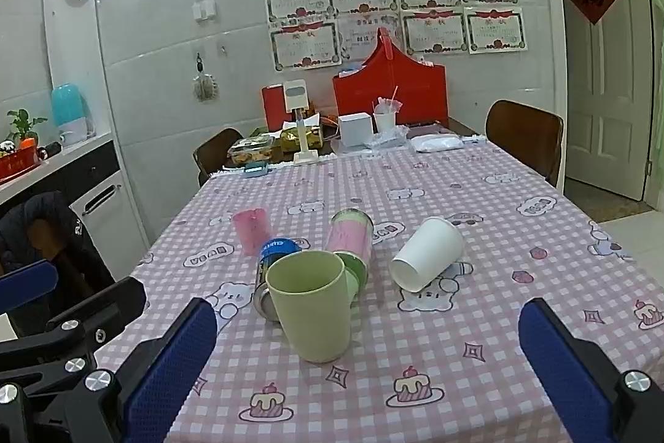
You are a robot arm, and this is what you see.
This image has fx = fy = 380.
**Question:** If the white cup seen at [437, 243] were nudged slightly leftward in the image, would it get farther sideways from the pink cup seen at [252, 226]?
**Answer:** no

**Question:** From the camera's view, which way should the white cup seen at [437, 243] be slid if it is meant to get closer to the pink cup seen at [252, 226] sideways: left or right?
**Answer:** left

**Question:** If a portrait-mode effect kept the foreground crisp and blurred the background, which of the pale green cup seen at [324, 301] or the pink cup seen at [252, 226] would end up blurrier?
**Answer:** the pink cup

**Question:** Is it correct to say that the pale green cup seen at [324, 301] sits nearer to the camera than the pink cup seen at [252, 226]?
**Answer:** yes

